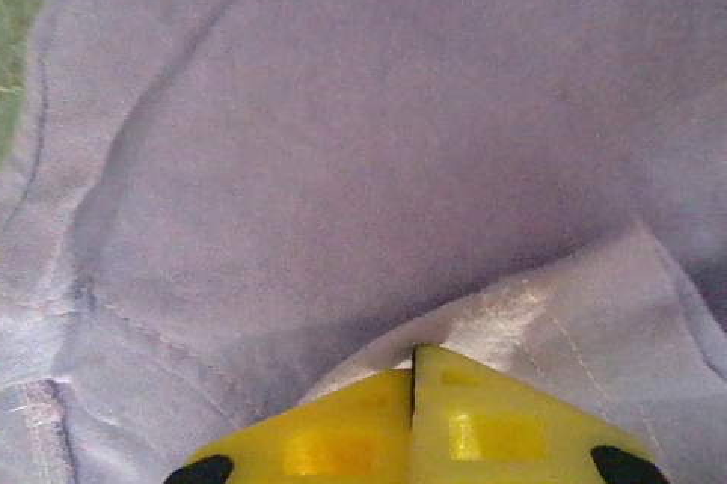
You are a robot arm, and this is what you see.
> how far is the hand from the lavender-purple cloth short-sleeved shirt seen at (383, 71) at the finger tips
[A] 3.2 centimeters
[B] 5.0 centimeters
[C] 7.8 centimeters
B
